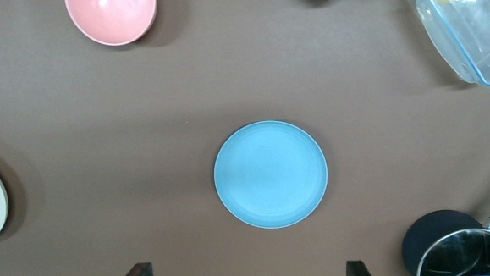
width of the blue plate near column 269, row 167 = 20.6 centimetres
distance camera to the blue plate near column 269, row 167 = 60.6 centimetres
